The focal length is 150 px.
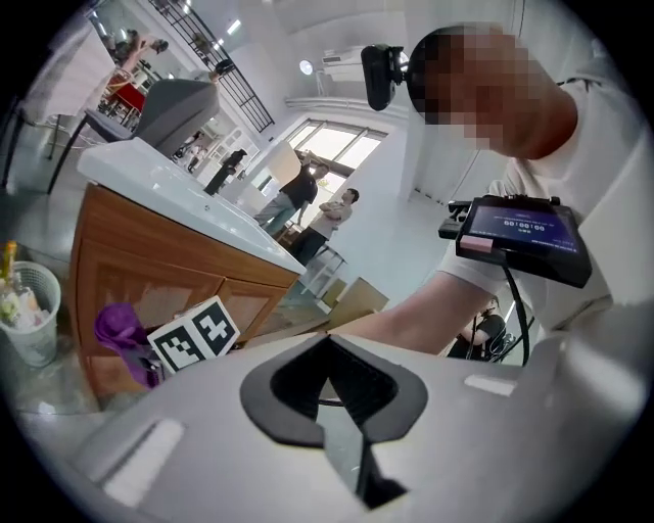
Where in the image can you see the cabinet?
(143, 254)

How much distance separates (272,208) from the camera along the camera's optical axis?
2.111m

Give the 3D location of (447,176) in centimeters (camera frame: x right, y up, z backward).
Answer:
(183.8, 124.0, -186.0)

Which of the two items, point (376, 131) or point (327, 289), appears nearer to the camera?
point (327, 289)

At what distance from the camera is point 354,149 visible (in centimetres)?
382.6

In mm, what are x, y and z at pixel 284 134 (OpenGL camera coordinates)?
(-1529, 4355, -4524)

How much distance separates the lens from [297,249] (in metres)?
2.080

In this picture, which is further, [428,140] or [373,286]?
[373,286]

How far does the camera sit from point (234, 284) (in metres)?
0.381

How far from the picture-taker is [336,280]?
2.791 meters

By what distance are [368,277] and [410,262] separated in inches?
31.45

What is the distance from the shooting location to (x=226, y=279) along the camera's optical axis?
35.0 centimetres

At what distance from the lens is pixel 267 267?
45.3 cm

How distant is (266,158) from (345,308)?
3316 mm

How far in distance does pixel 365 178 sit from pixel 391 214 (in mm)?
1044

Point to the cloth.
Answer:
(121, 327)

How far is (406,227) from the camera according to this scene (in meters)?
2.667

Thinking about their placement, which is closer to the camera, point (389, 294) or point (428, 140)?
point (428, 140)

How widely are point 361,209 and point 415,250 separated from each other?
1.303 meters
